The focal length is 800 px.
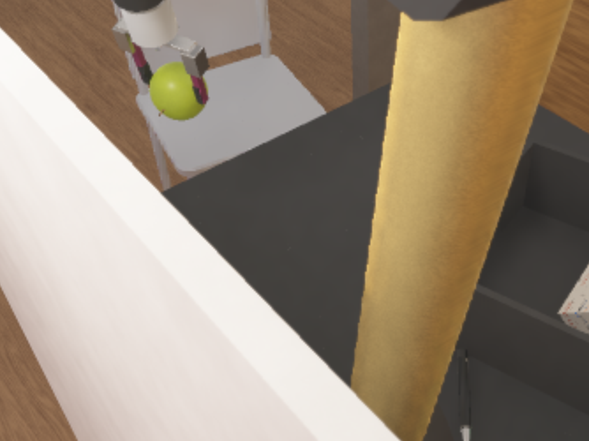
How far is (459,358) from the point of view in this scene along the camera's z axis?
3.207ft

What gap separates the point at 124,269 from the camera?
38.2cm

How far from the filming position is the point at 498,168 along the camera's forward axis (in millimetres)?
393

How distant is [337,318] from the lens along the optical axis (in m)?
1.056

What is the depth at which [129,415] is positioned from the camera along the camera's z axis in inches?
25.04

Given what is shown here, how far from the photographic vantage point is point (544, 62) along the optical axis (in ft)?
1.138

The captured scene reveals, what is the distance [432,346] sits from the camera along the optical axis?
20.66 inches

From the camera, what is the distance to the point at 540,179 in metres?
1.137
